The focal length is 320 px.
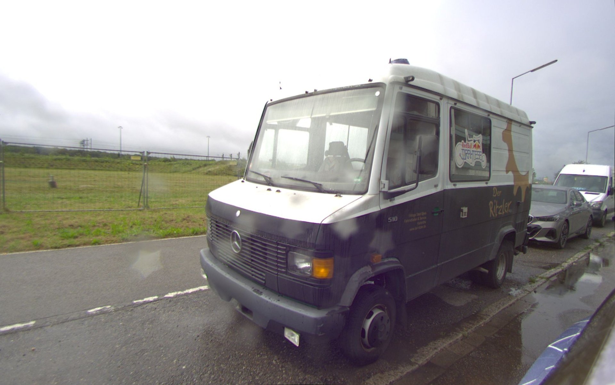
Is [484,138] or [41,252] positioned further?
[41,252]

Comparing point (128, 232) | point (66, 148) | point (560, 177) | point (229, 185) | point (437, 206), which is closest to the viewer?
point (437, 206)

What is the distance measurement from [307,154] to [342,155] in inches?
29.9

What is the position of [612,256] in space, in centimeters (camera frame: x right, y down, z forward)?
(700, 147, 719)

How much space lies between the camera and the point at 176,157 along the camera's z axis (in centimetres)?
1098

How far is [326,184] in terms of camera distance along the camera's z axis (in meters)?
2.83

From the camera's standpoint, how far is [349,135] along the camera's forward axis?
16.8 ft

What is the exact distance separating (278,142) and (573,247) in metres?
8.14

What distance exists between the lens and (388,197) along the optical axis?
2.58 meters

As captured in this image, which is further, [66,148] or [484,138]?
[66,148]

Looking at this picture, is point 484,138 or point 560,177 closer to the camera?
point 484,138

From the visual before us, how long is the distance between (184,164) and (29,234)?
559 centimetres

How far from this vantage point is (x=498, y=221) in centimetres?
434

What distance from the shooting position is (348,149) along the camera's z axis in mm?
5190

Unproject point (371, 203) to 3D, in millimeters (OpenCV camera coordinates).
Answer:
(539, 108, 2507)

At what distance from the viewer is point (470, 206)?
142 inches

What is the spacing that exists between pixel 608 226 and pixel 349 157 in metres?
14.4

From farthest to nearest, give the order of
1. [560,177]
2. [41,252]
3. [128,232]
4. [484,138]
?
[560,177]
[128,232]
[41,252]
[484,138]

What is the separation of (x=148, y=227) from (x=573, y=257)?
917cm

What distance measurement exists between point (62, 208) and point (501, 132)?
498 inches

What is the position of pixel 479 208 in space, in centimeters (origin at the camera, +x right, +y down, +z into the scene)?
(213, 22, 383)

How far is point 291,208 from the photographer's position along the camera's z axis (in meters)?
2.51

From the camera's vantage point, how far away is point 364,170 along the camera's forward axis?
8.85 ft
